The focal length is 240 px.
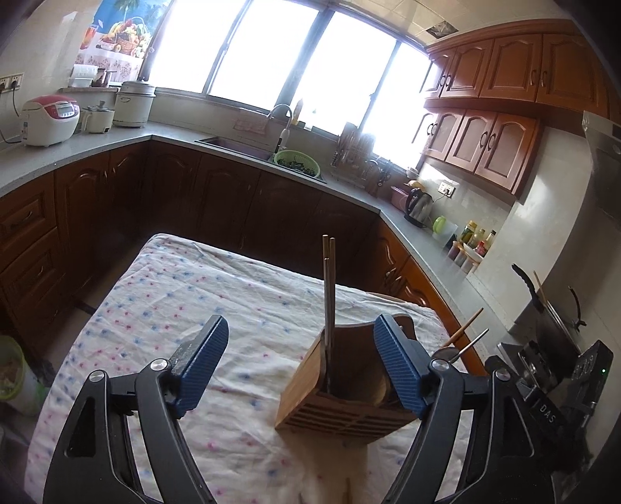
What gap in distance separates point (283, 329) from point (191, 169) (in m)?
1.151

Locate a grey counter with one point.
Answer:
(419, 240)

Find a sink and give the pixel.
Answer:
(237, 145)

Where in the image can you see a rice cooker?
(49,120)

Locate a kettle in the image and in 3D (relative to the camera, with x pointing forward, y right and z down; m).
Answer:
(419, 206), at (1.392, 0.782, -0.314)

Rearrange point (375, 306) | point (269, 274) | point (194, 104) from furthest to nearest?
point (194, 104)
point (375, 306)
point (269, 274)

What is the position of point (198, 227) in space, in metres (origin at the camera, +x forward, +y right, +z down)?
(1.373, -0.616, -0.164)

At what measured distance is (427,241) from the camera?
1173mm

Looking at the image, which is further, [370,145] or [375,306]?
[370,145]

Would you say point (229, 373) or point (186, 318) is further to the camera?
point (186, 318)

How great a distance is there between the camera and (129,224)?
3.969 ft

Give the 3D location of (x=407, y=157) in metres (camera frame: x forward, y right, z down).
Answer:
(1.866, 0.970, -0.865)

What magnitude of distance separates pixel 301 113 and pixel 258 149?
1.432ft

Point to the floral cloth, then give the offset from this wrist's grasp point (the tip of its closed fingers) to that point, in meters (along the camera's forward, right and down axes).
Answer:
(186, 310), offset (0.214, -0.177, 0.054)

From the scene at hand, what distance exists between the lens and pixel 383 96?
5.319 feet

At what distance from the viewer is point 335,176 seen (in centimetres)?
163.1

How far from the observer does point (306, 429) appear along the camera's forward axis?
23.3cm

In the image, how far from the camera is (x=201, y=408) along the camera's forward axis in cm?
22.7

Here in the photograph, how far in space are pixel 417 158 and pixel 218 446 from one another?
7.593 ft

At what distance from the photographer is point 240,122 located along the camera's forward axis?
1.545 m

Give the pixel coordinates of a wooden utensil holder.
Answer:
(342, 392)

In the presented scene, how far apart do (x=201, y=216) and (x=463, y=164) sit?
1559 mm

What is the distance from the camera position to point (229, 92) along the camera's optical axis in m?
1.592
